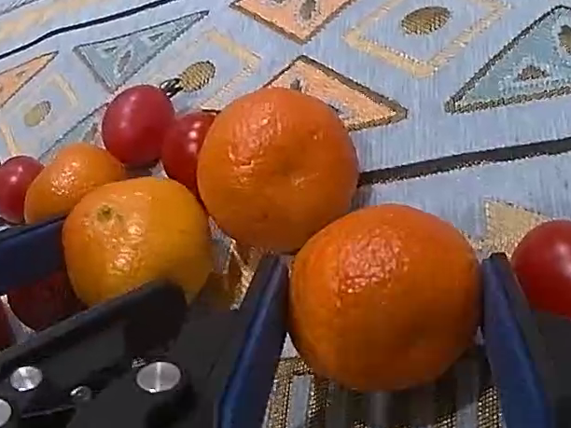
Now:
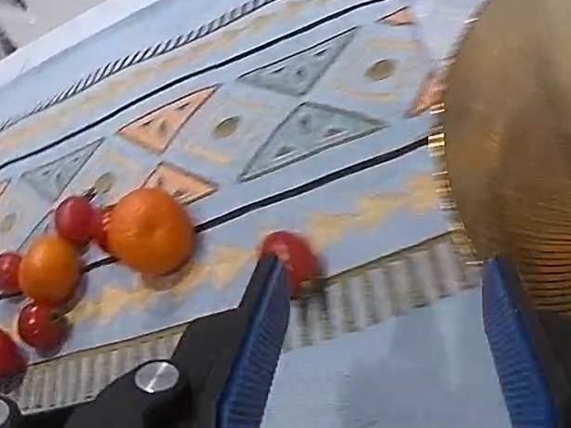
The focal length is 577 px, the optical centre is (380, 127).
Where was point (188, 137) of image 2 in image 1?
[354, 26]
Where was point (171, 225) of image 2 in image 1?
[325, 169]
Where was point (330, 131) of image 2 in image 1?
out of view
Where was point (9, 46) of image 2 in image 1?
out of view
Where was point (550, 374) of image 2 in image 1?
on the gripper
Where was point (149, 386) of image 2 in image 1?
on the gripper
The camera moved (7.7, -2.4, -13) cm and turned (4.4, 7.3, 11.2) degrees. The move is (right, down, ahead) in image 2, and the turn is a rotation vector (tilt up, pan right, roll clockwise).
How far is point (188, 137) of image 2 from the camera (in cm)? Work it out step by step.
Same point in image 1: (354, 26)
Lens distortion: too large to triangulate
Depth ≈ 35.3 cm
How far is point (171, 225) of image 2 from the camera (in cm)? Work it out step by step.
Same point in image 1: (325, 169)
Lens distortion: too large to triangulate
Depth ≈ 27.7 cm
